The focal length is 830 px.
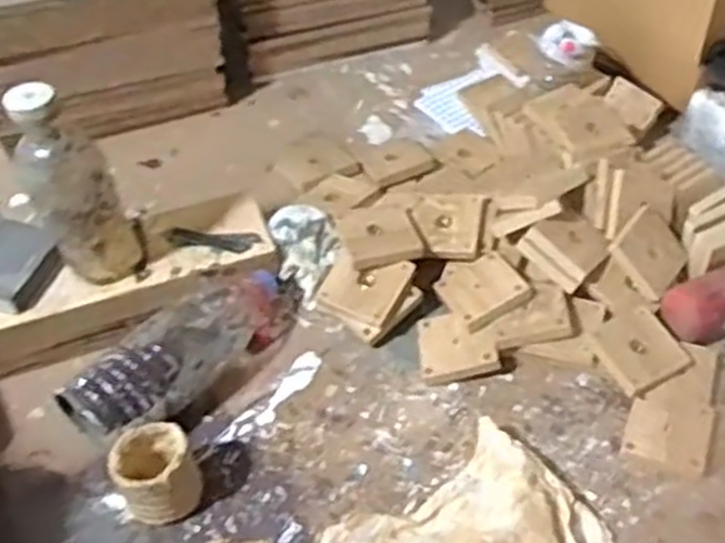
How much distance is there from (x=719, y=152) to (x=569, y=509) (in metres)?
0.564

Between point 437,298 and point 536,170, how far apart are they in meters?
0.229

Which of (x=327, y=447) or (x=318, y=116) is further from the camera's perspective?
(x=318, y=116)

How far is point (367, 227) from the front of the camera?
37.24 inches

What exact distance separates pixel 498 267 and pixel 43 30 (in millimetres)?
574

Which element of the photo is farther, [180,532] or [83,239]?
[83,239]

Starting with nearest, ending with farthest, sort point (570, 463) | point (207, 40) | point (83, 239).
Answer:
point (570, 463)
point (83, 239)
point (207, 40)

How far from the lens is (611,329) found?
33.71 inches

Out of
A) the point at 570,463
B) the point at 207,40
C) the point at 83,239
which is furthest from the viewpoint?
the point at 207,40

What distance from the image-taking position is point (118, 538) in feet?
2.612

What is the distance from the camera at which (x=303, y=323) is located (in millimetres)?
944

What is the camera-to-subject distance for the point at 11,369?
0.922 meters

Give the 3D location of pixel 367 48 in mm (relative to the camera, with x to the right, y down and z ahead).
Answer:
(14, -332, 1256)

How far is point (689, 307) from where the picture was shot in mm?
843

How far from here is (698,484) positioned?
75.3 centimetres

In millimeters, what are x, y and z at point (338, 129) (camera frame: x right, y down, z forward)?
(-27, -201, 1199)

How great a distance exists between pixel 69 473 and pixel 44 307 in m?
0.166

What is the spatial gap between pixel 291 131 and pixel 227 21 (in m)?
0.163

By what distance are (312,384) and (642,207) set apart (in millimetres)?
412

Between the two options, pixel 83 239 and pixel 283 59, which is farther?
pixel 283 59

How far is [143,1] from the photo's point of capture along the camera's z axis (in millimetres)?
1048

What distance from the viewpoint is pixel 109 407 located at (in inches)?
31.77

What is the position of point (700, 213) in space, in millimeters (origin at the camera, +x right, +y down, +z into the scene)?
(393, -68, 910)
